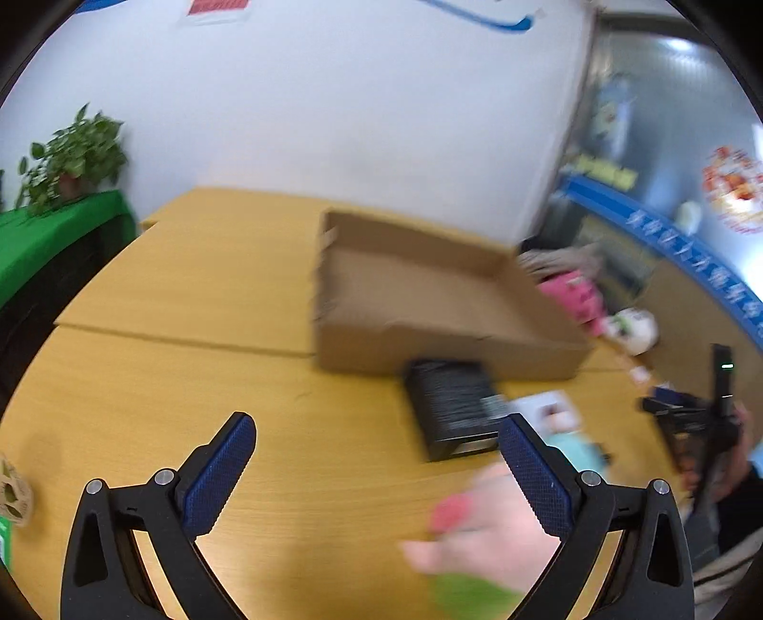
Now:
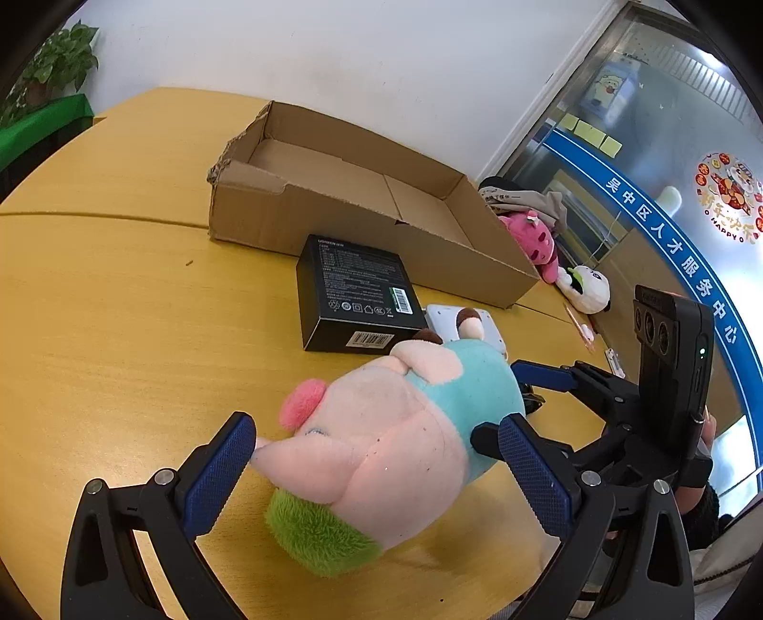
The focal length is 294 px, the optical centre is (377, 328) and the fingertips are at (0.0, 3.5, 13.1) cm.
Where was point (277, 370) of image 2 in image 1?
[408, 484]
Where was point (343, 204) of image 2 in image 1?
[438, 335]
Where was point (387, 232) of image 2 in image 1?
[470, 346]
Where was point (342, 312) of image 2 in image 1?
[455, 431]
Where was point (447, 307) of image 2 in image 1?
[527, 399]
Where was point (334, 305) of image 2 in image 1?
[448, 427]
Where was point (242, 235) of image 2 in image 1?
[346, 363]
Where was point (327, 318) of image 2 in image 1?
[447, 440]
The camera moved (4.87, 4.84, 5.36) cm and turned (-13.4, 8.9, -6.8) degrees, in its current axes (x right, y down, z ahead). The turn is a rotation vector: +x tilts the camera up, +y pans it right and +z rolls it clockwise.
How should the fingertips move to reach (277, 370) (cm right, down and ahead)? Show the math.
In image 1: (408, 484)
Lens distortion: too large to triangulate
Depth: about 20.8 cm
Right of the camera: about -7.4 cm
Down from the camera: about 3.1 cm
Offset = (right, down, depth) - fingertips = (-7.4, 3.1, 20.8) - (0.0, 3.5, 13.1) = (-7.4, -0.4, 7.7) cm
Between the fingers? no
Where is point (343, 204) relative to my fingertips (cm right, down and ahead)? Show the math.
In image 1: (438, 335)
Lens distortion: too large to triangulate
Depth: about 24.2 cm
Right of the camera: about -3.0 cm
Down from the camera: about -11.0 cm
Offset = (right, down, depth) - fingertips = (-3.0, -11.0, 24.2) - (0.0, 3.5, 13.1) = (-3.0, -14.5, 11.1) cm
Between the fingers? no
